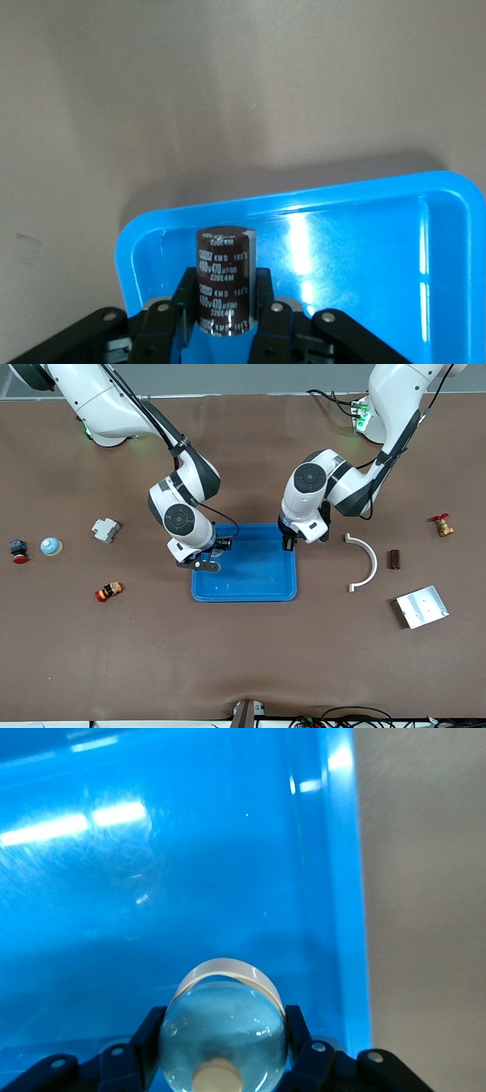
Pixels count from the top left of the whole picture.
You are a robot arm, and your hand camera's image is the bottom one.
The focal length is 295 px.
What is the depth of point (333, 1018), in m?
0.18
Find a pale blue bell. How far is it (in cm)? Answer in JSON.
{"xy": [228, 1031], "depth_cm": 12.1}
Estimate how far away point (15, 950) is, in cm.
20.3
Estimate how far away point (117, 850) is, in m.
0.17
